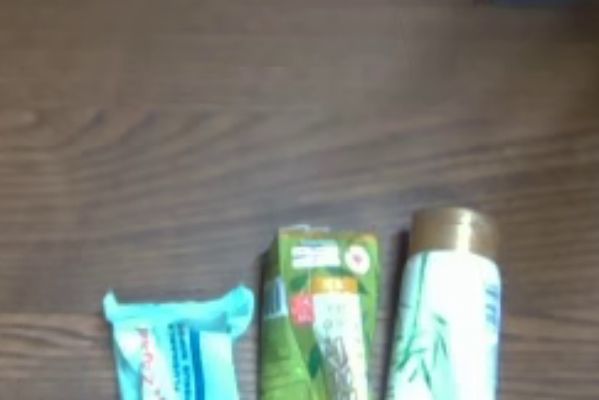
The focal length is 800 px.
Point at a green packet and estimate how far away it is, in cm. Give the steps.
Location: (324, 265)
Edges: (261, 375), (367, 374)
Apparent size = √((367 − 261)² + (375 − 374)²) = 106 px
Real size ≈ 5.3 cm
Depth = focal length × real size / apparent size = 800 × 5.3 / 106 = 40.0 cm
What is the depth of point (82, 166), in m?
0.464
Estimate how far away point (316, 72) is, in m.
0.501
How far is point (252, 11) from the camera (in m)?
0.518
